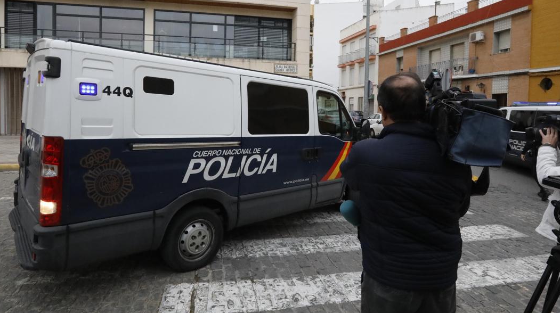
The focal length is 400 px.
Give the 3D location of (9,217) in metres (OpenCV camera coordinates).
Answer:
(-2.98, 0.68, 4.32)

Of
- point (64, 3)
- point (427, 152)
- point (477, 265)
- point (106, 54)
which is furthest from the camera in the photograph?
point (64, 3)

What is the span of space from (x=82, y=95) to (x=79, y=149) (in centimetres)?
46

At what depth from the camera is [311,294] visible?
12.4 ft

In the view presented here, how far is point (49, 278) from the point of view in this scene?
399 cm

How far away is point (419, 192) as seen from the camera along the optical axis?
1.82 metres

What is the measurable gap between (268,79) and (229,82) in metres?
0.68

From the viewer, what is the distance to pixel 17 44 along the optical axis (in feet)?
60.9

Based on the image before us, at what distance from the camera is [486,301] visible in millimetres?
3726

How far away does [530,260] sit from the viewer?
4772mm

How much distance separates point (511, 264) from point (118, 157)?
446 centimetres

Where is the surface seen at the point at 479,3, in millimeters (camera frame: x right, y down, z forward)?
(12502, -9620, 24947)

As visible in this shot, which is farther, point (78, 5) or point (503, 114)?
point (78, 5)

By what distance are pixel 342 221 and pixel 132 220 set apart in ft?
11.5

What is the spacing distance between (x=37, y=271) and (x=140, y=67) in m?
2.47

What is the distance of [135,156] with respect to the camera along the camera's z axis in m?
3.60

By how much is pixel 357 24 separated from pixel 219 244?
40868mm

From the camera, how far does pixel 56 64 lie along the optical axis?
317 cm

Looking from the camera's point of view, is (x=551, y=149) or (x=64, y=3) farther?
(x=64, y=3)

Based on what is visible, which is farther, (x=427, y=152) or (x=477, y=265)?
(x=477, y=265)

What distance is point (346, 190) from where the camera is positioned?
643cm

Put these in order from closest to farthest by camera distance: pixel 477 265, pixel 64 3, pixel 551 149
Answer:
pixel 551 149 → pixel 477 265 → pixel 64 3

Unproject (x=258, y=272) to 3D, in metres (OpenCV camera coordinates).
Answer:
(-0.23, 1.25, 4.25)
